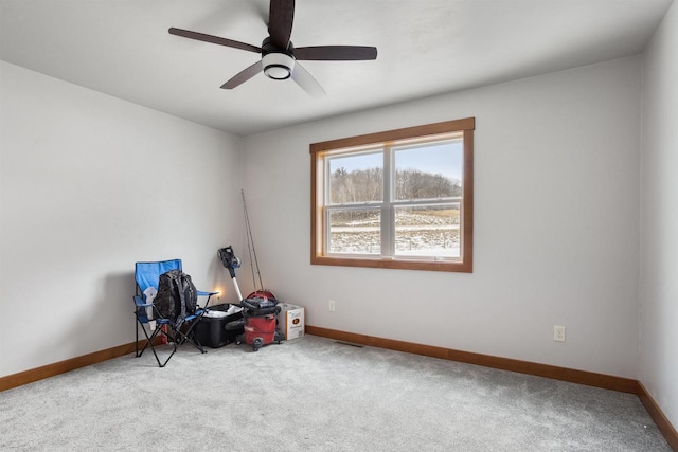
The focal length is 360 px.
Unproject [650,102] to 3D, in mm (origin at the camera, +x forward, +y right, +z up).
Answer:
(2471, 2155, 856)

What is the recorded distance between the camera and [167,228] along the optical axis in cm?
400

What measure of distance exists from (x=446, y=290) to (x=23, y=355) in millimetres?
3593

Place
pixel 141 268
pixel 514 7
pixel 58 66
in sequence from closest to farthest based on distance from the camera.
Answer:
1. pixel 514 7
2. pixel 58 66
3. pixel 141 268

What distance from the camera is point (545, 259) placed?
2971 mm

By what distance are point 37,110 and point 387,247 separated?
3.36 meters

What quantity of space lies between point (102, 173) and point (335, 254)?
2520mm

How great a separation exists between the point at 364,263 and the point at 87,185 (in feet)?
9.11

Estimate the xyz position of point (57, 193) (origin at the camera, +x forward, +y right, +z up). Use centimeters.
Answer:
(307, -242, 28)

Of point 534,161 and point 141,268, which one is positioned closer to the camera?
point 534,161

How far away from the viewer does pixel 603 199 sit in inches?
109

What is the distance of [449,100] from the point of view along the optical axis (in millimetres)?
3414

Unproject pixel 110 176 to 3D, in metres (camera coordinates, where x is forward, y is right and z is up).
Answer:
(3.47, -2.21, 0.48)

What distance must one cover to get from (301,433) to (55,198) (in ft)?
9.19

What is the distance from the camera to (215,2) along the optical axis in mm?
2070

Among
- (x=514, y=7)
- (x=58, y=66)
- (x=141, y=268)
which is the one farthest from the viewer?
(x=141, y=268)

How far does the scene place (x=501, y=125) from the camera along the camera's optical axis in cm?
317

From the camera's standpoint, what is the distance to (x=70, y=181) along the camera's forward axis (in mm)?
3160

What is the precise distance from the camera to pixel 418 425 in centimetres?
223

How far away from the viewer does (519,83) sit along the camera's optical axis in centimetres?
309

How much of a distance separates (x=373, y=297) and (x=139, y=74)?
3.02 metres

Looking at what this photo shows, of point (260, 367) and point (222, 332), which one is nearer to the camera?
point (260, 367)

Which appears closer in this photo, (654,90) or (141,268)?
(654,90)
